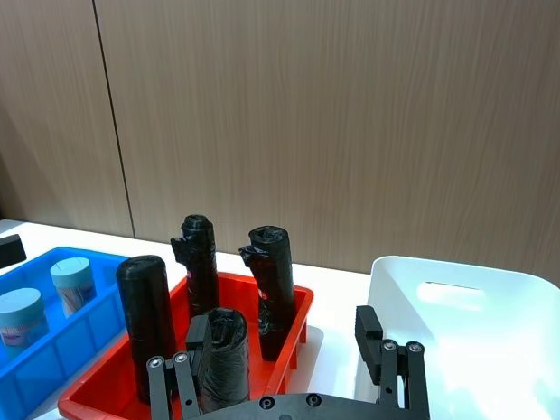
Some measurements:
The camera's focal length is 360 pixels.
The actual distance between point (524,14) and point (374,135) is close to 22.8 centimeters.
Relative to the camera, point (374,135) sits at a depth of 54.4 centimeters.
The estimated depth of point (298,154) from the camera is 58.9 centimeters.
Point (404,123) sits 52.5 centimeters from the camera.
The camera's distance to point (378,129) comes out to 53.9 centimeters.
Point (524,14) has a depth from the camera of 44.1 centimeters.
Along the camera's viewing axis, point (495,218) is 53.5 centimeters out.
